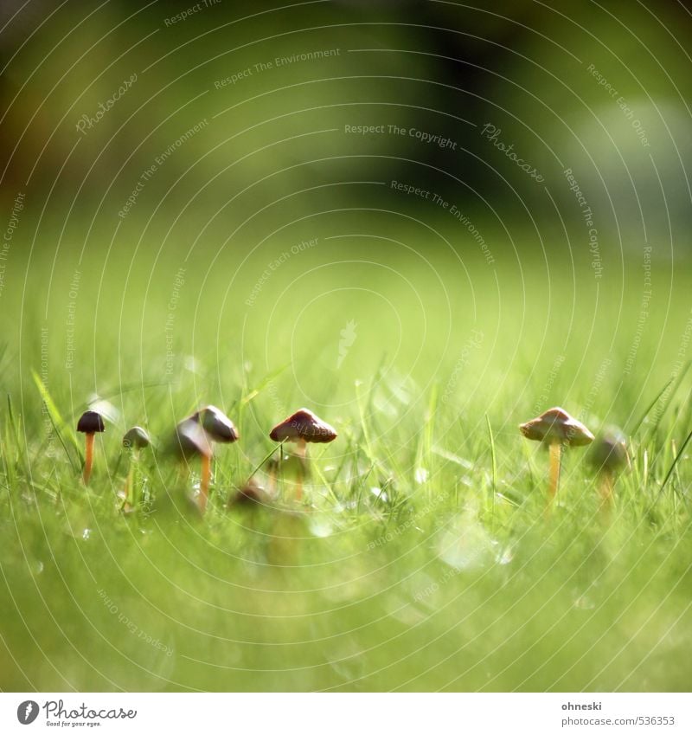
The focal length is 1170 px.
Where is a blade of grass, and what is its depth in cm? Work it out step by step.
Pixel: (54, 418)
Edge pixels: (32, 370), (78, 472)
Apparent size = sqrt((78 - 32)^2 + (472 - 370)^2) = 112 px
True size ≈ 3.6 cm
Distance = focal length * true size / apparent size = 1170 * 3.6 / 112 = 37.6 cm
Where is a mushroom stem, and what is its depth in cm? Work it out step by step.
Pixel: (554, 469)
Edge pixels: (549, 504), (556, 441)
Apparent size = sqrt((556 - 549)^2 + (504 - 441)^2) = 63 px
True size ≈ 1.9 cm
Distance = focal length * true size / apparent size = 1170 * 1.9 / 63 = 35.3 cm
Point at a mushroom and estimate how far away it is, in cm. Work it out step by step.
Pixel: (215, 435)
Edge pixels: (202, 512), (215, 406)
Apparent size = sqrt((215 - 202)^2 + (512 - 406)^2) = 107 px
True size ≈ 3.1 cm
Distance = focal length * true size / apparent size = 1170 * 3.1 / 107 = 33.9 cm
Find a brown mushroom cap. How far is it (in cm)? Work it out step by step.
Pixel: (557, 428)
Edge pixels: (520, 424), (592, 435)
Apparent size = sqrt((592 - 520)^2 + (435 - 424)^2) = 73 px
True size ≈ 2.2 cm
Distance = focal length * true size / apparent size = 1170 * 2.2 / 73 = 35.3 cm
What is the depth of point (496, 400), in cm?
42.1
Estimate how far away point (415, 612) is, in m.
0.330
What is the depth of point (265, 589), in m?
0.328
